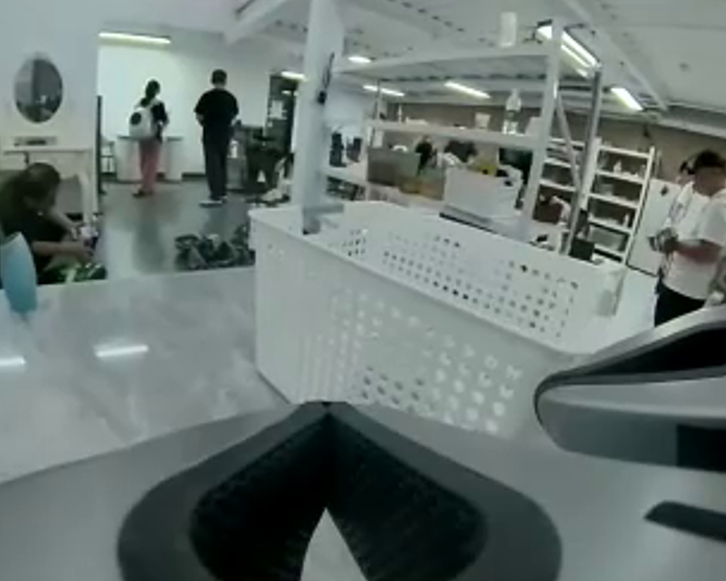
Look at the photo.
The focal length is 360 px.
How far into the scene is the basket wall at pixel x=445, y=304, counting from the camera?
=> 24.9 cm.
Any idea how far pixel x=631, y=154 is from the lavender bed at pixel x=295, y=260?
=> No lavender bed in this image.
